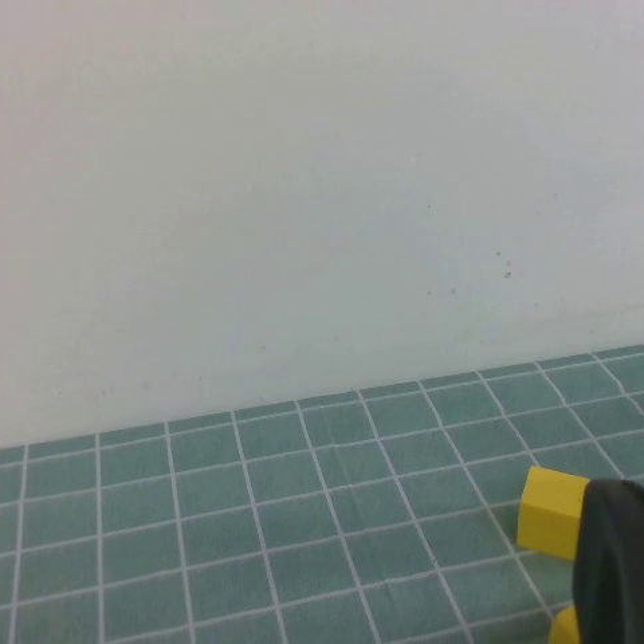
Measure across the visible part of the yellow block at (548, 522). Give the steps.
True size: about 5.1 cm
Edges: (544, 551), (557, 472)
Size in the image = sqrt((557 - 544)^2 + (551 - 472)^2) = 80 px
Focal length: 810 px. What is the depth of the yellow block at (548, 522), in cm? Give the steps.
Depth = focal length * true size / size in the image = 810 * 5.1 / 80 = 51.6 cm
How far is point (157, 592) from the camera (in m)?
0.52
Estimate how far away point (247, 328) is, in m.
0.64
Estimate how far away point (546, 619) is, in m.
0.49
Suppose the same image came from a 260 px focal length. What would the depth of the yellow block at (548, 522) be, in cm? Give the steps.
Depth = focal length * true size / size in the image = 260 * 5.1 / 80 = 16.6 cm
